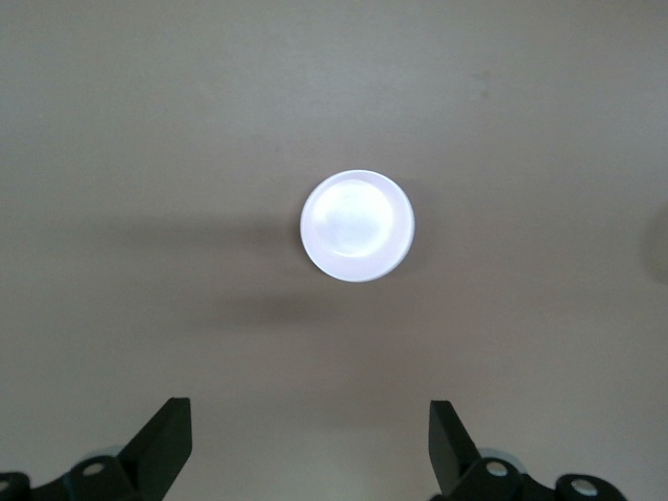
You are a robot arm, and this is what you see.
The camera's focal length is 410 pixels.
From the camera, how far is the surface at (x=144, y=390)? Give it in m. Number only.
0.499
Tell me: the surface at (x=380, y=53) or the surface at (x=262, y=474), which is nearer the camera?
surface at (x=380, y=53)
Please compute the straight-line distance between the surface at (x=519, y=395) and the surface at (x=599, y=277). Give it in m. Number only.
0.189
